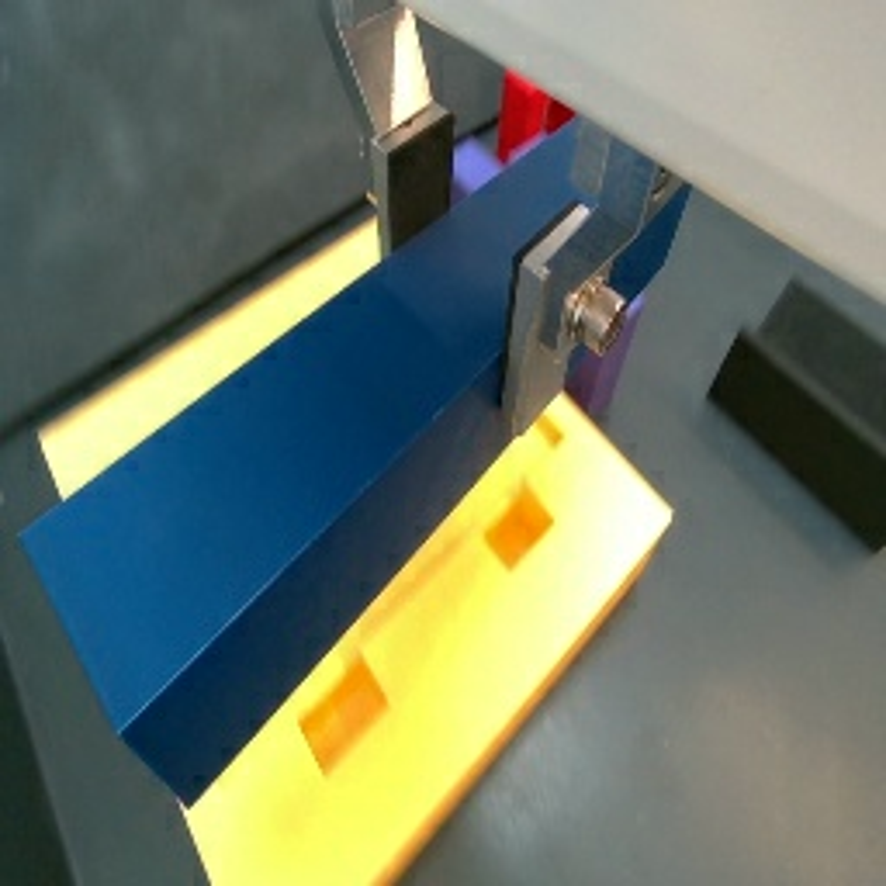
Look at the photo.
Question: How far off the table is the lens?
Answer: 11.0 inches

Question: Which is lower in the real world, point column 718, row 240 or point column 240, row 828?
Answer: point column 718, row 240

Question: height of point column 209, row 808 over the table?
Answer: 2.0 inches

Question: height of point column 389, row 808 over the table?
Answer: 2.0 inches

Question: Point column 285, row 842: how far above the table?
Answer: 2.0 inches

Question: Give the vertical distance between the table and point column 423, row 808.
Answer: 2.0 inches

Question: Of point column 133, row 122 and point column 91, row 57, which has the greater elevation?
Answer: point column 91, row 57

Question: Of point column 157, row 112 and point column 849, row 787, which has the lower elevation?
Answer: point column 849, row 787

